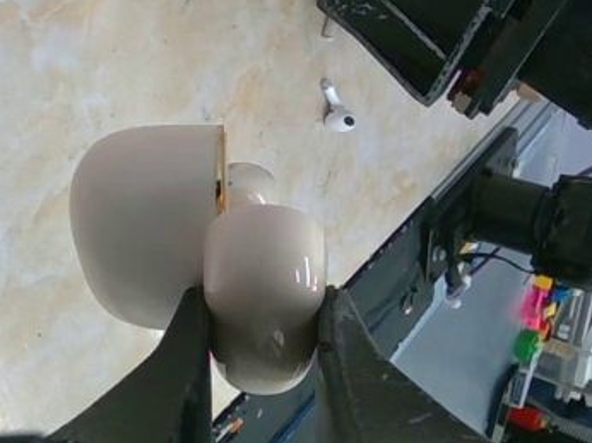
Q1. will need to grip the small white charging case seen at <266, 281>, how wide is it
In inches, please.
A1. 2.0 inches

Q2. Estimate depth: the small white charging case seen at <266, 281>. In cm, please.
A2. 12.2 centimetres

